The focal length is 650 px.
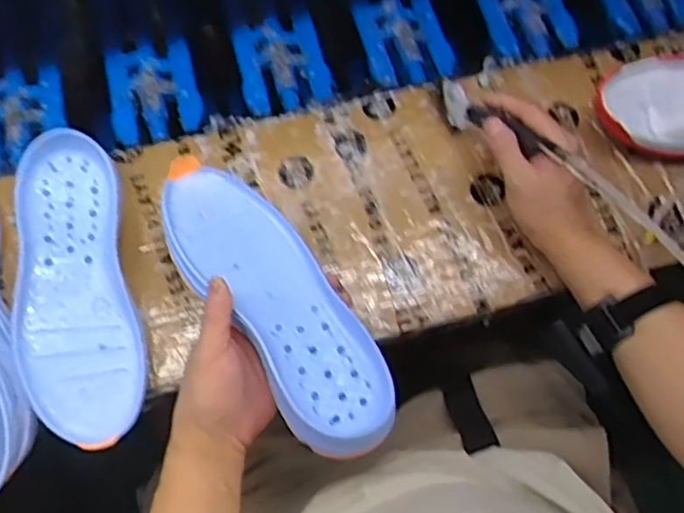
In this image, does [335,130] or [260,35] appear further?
[260,35]

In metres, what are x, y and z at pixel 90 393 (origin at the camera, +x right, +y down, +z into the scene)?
(-0.200, 0.109, 0.517)

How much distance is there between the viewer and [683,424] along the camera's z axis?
453 mm

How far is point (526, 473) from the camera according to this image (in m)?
0.526

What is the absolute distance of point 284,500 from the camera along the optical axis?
0.575 m

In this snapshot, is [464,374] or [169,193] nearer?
[169,193]

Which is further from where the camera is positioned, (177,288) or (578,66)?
(578,66)

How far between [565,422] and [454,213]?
8.65 inches

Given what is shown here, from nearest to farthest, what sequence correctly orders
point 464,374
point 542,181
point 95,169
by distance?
1. point 542,181
2. point 95,169
3. point 464,374

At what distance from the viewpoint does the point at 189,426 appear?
47.7cm

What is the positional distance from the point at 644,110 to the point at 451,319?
0.259m

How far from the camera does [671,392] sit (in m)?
0.462

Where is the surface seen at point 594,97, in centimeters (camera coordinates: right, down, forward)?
(23.5, -14.9, 60.4)

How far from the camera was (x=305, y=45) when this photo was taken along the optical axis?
68.9 cm

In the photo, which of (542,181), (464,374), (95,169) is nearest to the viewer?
(542,181)

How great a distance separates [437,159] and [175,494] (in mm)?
363

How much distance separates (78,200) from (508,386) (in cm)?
43.6

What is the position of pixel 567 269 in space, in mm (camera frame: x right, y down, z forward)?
(184, 10, 527)

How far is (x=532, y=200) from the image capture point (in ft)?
1.736

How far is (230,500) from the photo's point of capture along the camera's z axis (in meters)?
0.475

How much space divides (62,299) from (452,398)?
1.192 feet

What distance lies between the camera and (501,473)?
20.99 inches

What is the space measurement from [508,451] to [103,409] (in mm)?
336
